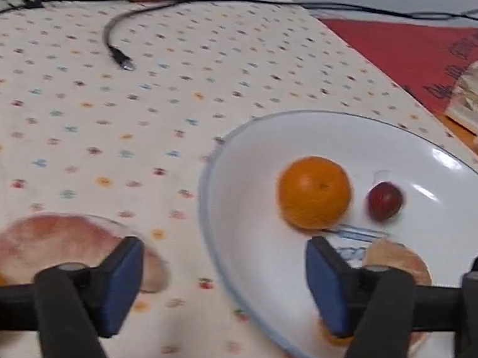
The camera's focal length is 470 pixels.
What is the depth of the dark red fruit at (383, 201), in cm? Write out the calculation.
True size ≈ 2.5 cm
Opposite edges: (369, 216), (397, 187)
Size in the image = √((397 - 369)² + (216 - 187)²) = 40 px
Depth = focal length · true size / size in the image = 470 · 2.5 / 40 = 29.4 cm
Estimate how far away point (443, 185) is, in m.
0.298
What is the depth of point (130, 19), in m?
0.477
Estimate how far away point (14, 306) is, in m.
0.091
